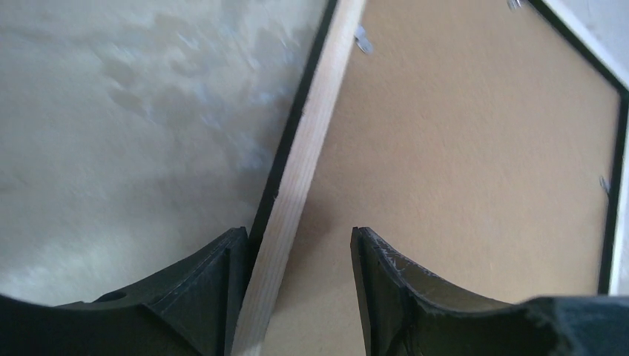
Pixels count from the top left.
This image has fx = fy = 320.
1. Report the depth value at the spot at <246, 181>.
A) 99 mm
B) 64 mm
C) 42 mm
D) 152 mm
D
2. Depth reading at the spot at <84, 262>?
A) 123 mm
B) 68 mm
A
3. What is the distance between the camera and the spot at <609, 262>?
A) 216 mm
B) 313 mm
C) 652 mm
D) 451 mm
B
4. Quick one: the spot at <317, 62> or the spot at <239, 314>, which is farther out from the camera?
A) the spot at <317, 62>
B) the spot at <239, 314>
A
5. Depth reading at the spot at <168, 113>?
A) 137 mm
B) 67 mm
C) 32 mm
A
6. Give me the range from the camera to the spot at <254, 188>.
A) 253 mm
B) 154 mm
B
